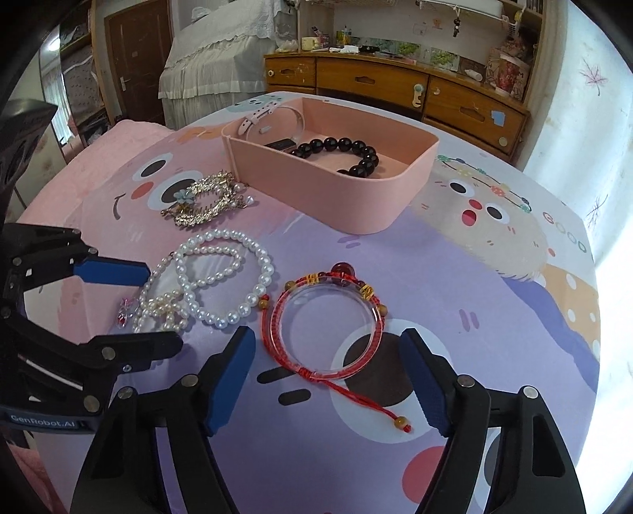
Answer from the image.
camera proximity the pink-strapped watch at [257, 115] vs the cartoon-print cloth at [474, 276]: the cartoon-print cloth
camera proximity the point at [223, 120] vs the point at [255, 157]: the point at [255, 157]
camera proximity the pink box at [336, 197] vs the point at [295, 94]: the pink box at [336, 197]
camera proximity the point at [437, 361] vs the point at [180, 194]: the point at [437, 361]
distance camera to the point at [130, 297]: 136 mm
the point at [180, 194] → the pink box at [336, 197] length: 142 mm
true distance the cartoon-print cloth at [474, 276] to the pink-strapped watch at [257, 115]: 231 mm
